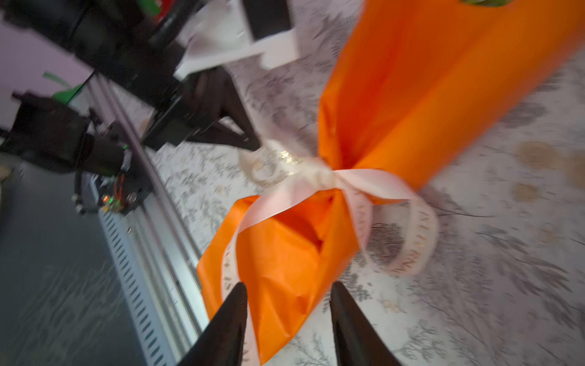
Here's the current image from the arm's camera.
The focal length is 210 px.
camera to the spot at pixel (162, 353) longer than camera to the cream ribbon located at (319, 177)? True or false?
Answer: true
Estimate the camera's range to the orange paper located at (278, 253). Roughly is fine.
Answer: about 20 cm
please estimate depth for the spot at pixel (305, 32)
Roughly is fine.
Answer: about 34 cm
